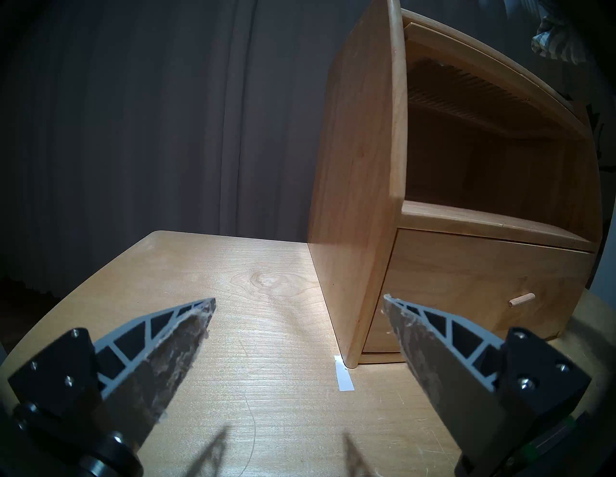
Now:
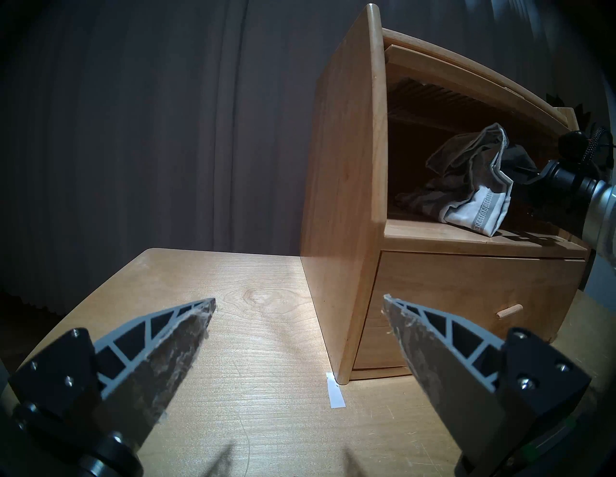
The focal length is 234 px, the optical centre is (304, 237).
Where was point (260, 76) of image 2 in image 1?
[271, 62]
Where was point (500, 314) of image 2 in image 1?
[512, 301]
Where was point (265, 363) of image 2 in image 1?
[272, 344]
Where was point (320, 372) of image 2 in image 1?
[328, 354]
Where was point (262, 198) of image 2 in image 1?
[270, 186]
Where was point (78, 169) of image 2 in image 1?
[85, 153]
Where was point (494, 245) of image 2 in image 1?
[510, 229]
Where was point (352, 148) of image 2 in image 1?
[369, 125]
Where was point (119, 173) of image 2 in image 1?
[127, 158]
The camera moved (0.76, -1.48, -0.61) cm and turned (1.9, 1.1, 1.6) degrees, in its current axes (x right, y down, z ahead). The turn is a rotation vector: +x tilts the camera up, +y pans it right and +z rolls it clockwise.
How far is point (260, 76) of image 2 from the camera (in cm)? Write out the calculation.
Same point in image 1: (271, 62)
Lens distortion: too large to triangulate
Estimated depth: about 88.0 cm
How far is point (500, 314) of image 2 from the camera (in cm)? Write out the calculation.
Same point in image 1: (512, 301)
Lens distortion: too large to triangulate
Estimated depth: about 23.8 cm
